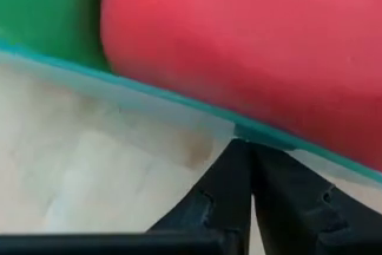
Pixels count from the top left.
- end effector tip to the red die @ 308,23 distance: 0.046 m
